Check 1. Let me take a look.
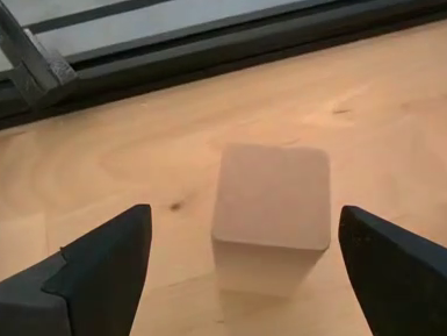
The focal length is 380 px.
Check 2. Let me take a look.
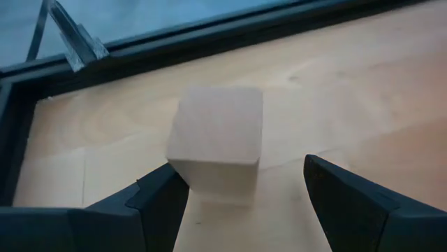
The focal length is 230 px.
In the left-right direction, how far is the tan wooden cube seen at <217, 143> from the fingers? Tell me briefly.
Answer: Probably 0.5 inches left.
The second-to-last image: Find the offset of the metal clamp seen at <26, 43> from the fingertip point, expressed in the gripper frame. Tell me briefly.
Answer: The move is 3.9 inches left, 1.9 inches up and 3.5 inches forward.
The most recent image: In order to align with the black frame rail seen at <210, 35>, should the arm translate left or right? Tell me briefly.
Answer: For the black frame rail seen at <210, 35>, it's left.
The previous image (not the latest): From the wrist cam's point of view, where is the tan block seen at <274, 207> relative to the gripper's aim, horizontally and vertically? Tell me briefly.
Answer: Needs 0.3 inches right and 0.4 inches up to point at the tan block seen at <274, 207>.
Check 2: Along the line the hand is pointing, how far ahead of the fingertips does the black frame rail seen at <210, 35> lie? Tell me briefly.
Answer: 3.2 inches from the fingertips.
